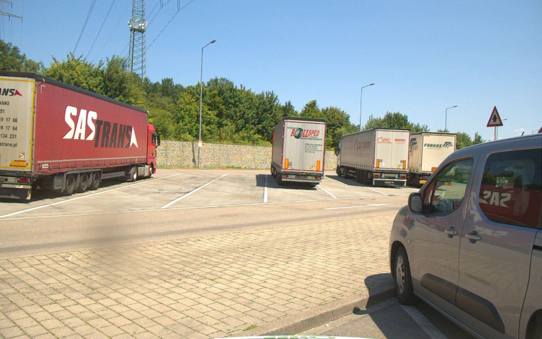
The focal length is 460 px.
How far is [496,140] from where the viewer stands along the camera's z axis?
376 centimetres

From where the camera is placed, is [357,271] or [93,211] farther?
[93,211]

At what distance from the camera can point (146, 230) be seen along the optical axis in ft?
32.8

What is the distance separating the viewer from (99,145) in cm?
2017

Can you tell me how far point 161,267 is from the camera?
6139mm

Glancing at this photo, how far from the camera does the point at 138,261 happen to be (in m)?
6.45

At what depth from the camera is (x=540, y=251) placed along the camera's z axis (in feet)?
9.27

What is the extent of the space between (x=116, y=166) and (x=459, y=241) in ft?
68.8

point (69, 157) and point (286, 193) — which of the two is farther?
point (286, 193)

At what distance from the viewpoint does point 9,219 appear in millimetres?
11837

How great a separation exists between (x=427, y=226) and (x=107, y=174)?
2240 cm

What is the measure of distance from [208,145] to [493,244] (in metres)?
47.4

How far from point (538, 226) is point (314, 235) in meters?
6.39

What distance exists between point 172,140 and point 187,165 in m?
3.07

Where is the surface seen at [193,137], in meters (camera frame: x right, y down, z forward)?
(-9.22, -3.09, 51.10)

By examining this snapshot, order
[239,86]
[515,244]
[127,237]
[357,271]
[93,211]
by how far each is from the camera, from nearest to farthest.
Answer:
1. [515,244]
2. [357,271]
3. [127,237]
4. [93,211]
5. [239,86]

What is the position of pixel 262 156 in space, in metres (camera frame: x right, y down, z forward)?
(-1.62, -1.25, 55.45)

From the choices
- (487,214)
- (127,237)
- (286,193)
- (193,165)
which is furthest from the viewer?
(193,165)

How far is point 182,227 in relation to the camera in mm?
10517

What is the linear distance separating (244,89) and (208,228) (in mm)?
49856

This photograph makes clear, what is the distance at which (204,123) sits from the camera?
52.8m

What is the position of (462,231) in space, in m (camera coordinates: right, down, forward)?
(1.54, 0.51, 3.75)

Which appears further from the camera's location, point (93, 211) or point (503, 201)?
point (93, 211)
